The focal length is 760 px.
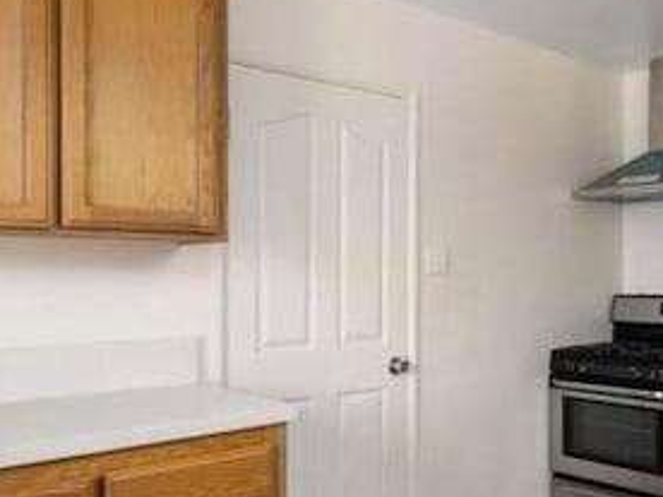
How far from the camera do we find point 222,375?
2557 mm

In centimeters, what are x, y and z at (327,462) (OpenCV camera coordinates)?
(-1, 79, 281)

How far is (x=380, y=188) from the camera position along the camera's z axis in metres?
2.99

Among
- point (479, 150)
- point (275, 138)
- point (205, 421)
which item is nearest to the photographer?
point (205, 421)

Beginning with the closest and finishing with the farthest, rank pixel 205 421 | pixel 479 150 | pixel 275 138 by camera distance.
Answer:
pixel 205 421 < pixel 275 138 < pixel 479 150

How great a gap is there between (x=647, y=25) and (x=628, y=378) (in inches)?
60.3

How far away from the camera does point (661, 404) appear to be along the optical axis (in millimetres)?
3058

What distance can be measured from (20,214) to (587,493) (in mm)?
2633

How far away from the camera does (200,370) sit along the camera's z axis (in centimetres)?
251

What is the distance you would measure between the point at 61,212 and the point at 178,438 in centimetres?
62

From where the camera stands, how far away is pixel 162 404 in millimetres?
2086

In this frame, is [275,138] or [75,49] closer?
[75,49]

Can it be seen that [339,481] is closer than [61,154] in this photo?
No

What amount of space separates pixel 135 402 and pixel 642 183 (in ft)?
7.69

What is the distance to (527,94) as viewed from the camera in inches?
138

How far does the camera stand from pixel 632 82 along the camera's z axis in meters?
3.91

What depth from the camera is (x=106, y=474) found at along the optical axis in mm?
1760

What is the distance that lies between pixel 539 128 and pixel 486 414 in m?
1.37

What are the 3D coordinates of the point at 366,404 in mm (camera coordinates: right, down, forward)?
(141, 602, 2917)

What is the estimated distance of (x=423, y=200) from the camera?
3.10 metres

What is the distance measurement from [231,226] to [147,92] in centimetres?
62

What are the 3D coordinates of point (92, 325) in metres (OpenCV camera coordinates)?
(-0.67, 0.23, 2.33)

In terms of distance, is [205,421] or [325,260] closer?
[205,421]
